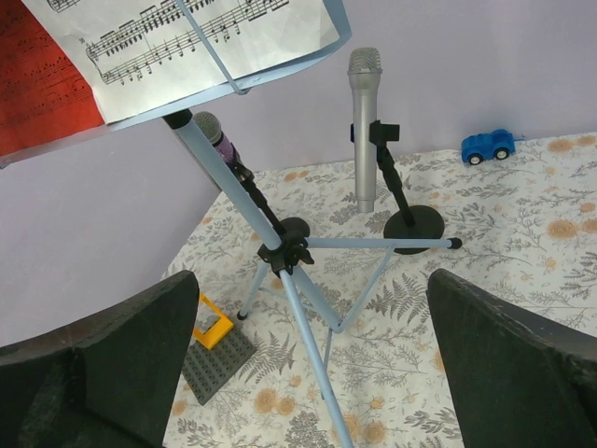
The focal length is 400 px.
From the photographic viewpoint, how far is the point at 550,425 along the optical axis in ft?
0.230

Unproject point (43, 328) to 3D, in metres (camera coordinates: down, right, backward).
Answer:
(0.217, -0.532, -0.853)

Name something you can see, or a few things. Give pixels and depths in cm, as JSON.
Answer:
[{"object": "table cover", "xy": [588, 244], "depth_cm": 55.9}, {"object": "sheet-music holder", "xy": [233, 186], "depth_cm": 42.8}, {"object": "toy car", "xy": [487, 145], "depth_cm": 75.5}, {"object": "silver microphone", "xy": [363, 140], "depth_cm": 58.3}]

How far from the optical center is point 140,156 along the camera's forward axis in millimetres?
1045

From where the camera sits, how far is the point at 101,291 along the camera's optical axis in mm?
954

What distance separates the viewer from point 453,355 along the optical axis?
0.393 feet

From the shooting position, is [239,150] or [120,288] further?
[239,150]

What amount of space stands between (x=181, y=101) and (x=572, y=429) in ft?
0.898

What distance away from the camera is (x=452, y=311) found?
0.397 feet

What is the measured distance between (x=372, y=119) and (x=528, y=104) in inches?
13.75

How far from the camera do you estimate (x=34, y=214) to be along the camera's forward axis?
84.4cm

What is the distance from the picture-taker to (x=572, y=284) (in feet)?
1.740

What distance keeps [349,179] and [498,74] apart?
1.220 ft

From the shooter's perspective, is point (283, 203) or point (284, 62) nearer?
point (284, 62)

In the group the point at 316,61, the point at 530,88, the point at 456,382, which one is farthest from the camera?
the point at 530,88

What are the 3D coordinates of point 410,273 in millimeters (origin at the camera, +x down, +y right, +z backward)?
(84, 189, -670)

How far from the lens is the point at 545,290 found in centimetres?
54.1

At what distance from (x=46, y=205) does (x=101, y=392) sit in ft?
3.022
